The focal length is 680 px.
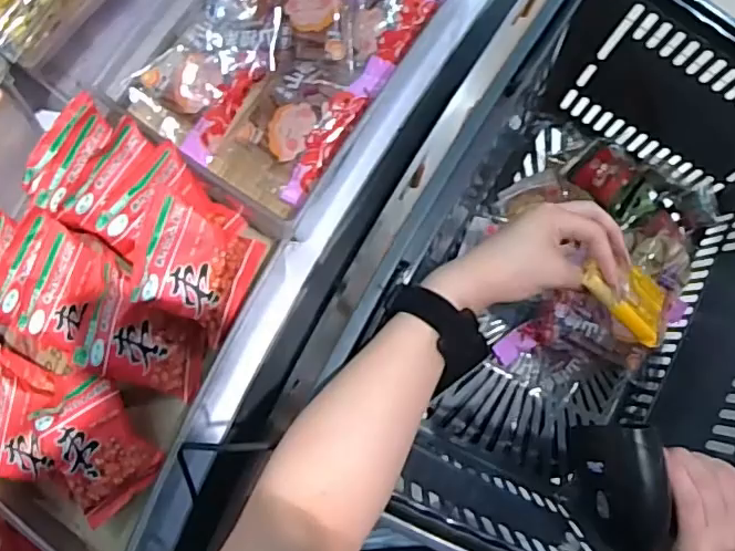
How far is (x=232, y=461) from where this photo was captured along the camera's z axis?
580mm

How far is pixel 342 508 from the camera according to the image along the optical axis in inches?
14.55

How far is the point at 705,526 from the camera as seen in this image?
35.6 centimetres

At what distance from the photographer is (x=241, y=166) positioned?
0.539 m

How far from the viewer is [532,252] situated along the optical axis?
1.421 feet

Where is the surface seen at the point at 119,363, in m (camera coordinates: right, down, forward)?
(-0.177, 0.063, 0.452)

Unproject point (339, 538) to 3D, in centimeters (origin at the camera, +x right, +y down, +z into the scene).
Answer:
(-2.5, 14.3, 36.0)

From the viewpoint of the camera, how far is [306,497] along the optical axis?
0.368 meters

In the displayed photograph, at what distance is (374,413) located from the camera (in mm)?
397

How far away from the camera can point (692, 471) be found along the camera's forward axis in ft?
1.214

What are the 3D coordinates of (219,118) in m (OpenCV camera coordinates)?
(-0.125, -0.119, 0.536)

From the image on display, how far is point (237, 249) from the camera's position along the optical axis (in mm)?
479
